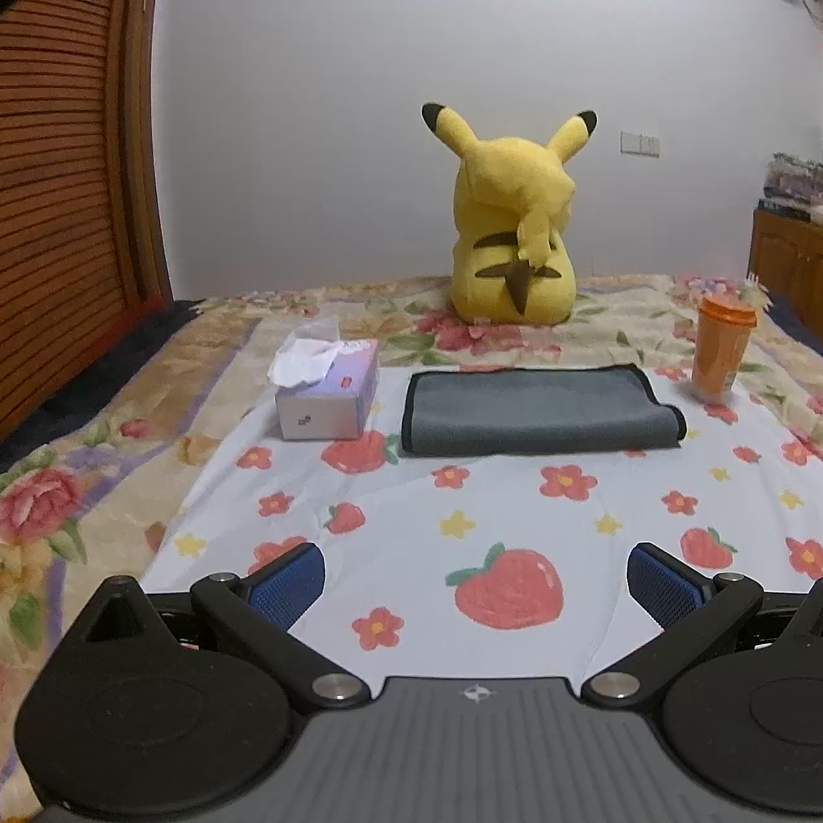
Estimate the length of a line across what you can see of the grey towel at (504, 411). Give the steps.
Actual span ≈ 30.1 cm
Edge pixels: (404, 415), (674, 406)
Span in pixels = √((674 - 404)² + (415 - 406)²) = 270 px
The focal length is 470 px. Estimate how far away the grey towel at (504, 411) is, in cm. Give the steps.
Depth = focal length · actual span / span in pixels = 470 · 30.1 / 270 = 52.4 cm
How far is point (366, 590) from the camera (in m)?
0.32
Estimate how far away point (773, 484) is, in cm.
42.7
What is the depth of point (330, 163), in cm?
150.5
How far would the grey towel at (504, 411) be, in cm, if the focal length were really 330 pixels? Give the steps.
Depth = focal length · actual span / span in pixels = 330 · 30.1 / 270 = 36.8 cm
